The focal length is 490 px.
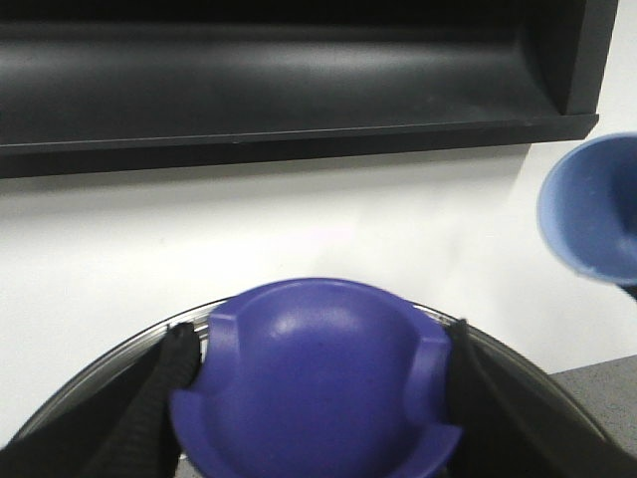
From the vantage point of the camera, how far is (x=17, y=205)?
1.246 feet

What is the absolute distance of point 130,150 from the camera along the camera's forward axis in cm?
33.6

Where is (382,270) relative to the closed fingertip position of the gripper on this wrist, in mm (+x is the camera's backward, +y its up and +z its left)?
(-376, -18, -64)

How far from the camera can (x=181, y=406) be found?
90mm

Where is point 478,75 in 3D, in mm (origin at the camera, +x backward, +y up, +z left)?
(-427, 125, -138)

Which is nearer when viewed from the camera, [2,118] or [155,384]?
[155,384]

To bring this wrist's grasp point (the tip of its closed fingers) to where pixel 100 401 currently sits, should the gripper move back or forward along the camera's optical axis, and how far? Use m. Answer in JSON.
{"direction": "back", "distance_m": 0.039}

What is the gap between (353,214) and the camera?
46.8 cm

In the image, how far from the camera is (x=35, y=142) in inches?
13.04

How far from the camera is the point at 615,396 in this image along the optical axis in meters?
0.55

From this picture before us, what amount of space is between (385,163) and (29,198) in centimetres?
30.1

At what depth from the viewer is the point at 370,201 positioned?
0.47 meters

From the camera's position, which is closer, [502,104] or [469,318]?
[502,104]

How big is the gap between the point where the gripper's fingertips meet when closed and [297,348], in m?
0.006

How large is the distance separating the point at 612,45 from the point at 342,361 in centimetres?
52.8

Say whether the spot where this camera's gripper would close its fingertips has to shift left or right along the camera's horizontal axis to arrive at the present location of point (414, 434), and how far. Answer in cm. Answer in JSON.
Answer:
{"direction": "right", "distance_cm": 1.9}

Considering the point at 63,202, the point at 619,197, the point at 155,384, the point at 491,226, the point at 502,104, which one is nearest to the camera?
the point at 155,384

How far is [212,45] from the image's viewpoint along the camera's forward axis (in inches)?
14.49

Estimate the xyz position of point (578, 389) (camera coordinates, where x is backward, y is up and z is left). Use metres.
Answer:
(-0.566, -0.195, -0.297)

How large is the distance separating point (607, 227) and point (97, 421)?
282 millimetres

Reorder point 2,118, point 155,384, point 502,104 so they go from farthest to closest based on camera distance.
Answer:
point 502,104 > point 2,118 > point 155,384

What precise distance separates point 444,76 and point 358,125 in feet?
0.31

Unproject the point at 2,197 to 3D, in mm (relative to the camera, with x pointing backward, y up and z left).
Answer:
(-376, 16, 240)

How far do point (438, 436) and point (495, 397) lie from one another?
1.4 centimetres

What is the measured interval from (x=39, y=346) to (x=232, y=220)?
187 mm

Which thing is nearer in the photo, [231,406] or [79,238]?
[231,406]

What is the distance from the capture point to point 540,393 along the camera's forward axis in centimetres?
15.2
